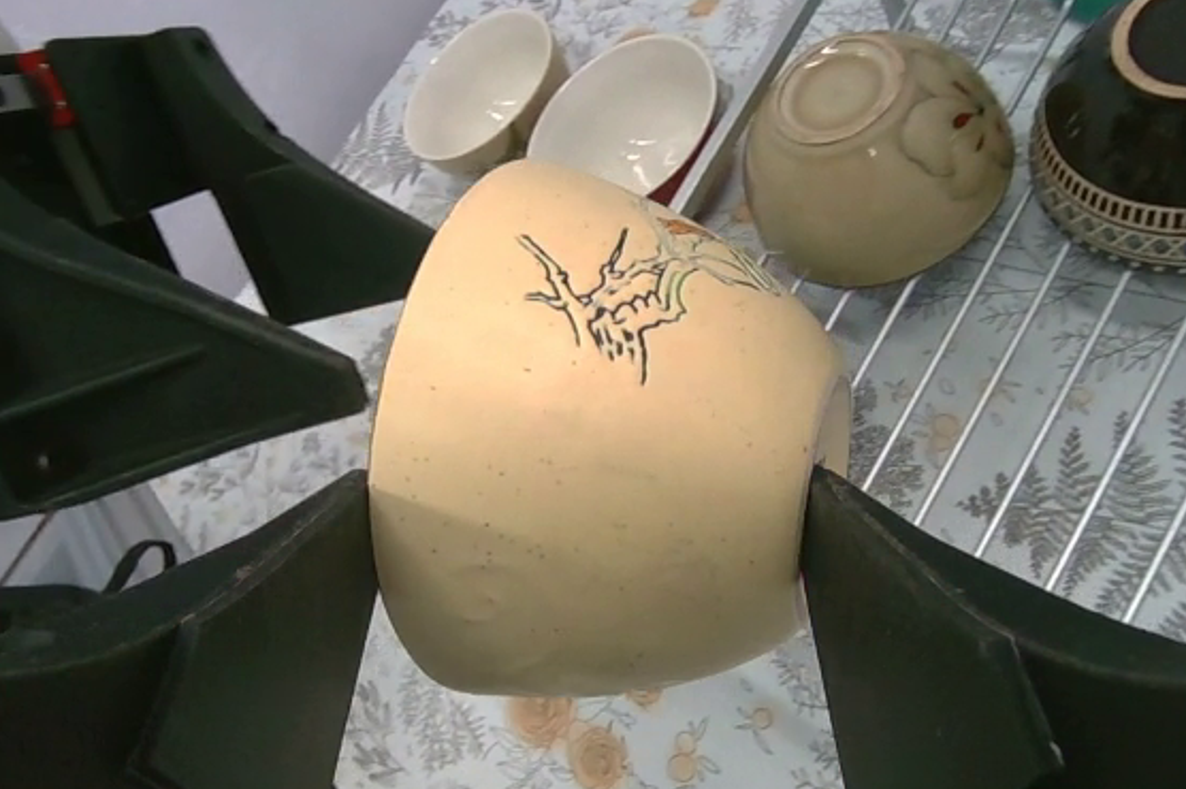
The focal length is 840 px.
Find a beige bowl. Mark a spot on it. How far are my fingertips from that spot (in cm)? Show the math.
Where the fingertips would meet: pixel (592, 490), depth: about 14.9 cm
Beige bowl: pixel (611, 406), depth: about 12.8 cm
Forward = object depth - fingertip depth = 12.8 - 14.9 = -2.1 cm
Right of the fingertips: about 0.3 cm
Down from the fingertips: about -1.6 cm
Total distance = sqrt(forward^2 + right^2 + down^2) = sqrt((-2.1)^2 + 0.3^2 + (-1.6)^2) = 2.7 cm
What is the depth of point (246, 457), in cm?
60.7
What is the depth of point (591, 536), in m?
0.128
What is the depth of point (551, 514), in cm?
12.8
